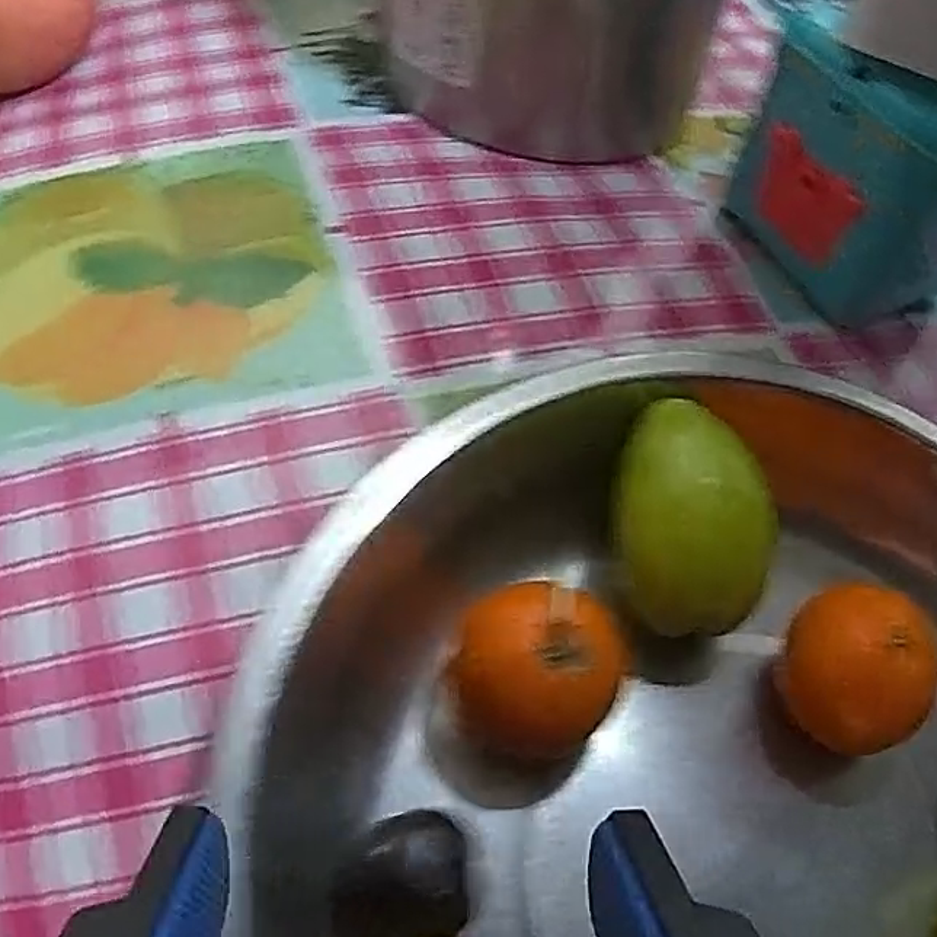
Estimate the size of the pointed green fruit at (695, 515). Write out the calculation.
True span ≈ 5.3 cm
Endpoints: (695, 402), (695, 638)
Span in the image = 638 - 402 = 236 px
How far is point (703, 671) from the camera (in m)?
0.205
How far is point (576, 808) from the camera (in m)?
0.189
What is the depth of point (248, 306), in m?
0.242
